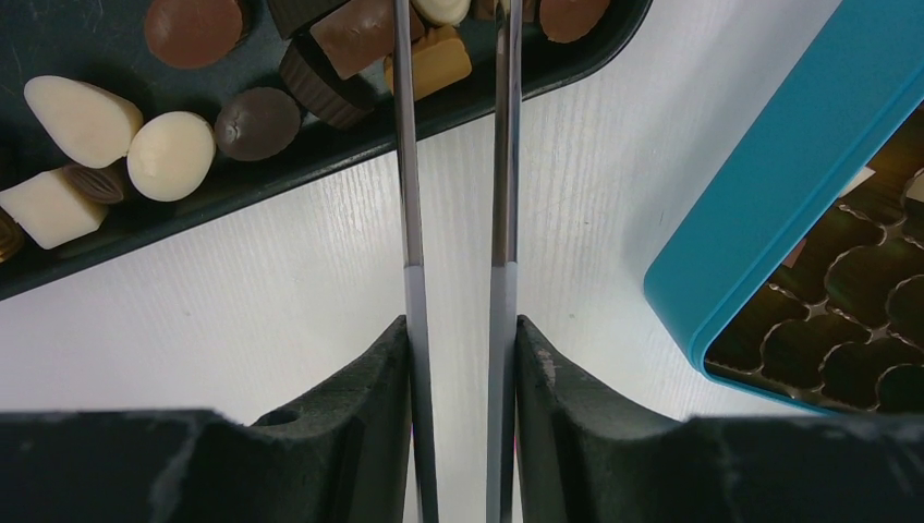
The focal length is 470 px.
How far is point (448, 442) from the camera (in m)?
0.311
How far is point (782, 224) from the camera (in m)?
0.183
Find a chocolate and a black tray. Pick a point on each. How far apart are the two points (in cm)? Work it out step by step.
Chocolate: at (258, 122), depth ≈ 17.8 cm
Black tray: at (75, 38), depth ≈ 17.3 cm
Gap in the image plane ≈ 7.2 cm
Depth gap = 17.8 - 17.3 = 0.5 cm
Straight-line distance = sqrt(gap in the image plane^2 + depth gap^2) = sqrt(7.2^2 + 0.5^2) = 7.2 cm
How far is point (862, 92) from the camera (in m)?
0.169
